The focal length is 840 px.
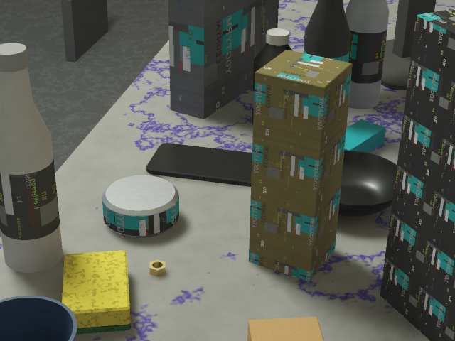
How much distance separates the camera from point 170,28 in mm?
1141

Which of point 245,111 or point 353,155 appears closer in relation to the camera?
point 353,155

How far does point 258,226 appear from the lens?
853 millimetres

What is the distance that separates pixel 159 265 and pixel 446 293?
29.2cm

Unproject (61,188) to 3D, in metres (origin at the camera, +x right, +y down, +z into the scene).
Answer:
(-0.199, 0.022, 1.006)

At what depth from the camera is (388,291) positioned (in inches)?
32.20

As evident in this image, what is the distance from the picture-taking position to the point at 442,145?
699mm

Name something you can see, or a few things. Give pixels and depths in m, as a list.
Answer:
- phone (202, 164): 1.047 m
- nut (157, 268): 0.854 m

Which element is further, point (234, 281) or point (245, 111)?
point (245, 111)

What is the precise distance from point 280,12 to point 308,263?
2.772 ft

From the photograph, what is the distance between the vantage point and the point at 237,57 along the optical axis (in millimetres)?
1211

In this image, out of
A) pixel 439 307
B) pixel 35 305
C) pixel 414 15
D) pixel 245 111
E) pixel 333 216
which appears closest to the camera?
pixel 35 305

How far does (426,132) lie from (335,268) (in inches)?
8.47

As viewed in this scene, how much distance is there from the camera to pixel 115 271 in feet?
2.683

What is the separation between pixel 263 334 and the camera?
72.1 cm

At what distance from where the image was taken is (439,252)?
733mm

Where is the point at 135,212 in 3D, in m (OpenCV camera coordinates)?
(-0.098, 0.044, 0.899)

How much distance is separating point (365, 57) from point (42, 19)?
9.347ft
